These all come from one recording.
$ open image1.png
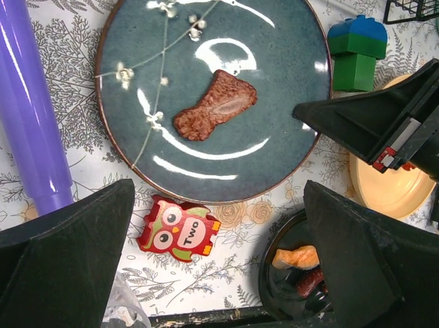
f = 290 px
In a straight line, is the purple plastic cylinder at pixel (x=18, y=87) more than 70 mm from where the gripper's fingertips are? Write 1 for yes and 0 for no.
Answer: 1
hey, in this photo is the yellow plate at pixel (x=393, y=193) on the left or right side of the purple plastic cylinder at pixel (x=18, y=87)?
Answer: right
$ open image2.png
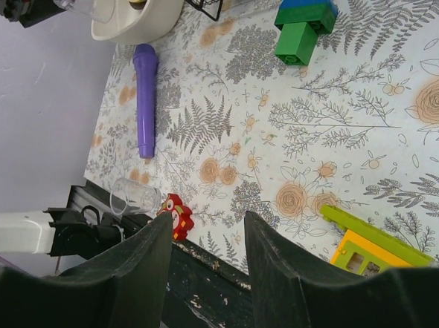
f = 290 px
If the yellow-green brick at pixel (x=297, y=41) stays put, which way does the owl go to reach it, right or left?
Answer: right
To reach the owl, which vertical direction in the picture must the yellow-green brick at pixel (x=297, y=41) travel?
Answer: down
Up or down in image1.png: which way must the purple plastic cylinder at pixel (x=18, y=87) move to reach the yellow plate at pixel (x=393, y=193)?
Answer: down
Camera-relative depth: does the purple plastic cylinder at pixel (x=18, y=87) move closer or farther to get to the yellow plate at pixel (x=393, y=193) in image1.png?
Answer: farther
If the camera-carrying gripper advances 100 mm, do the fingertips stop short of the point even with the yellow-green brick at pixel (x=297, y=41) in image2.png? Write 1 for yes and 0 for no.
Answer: 1
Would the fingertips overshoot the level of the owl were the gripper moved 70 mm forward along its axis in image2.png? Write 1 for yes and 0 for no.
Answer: 0
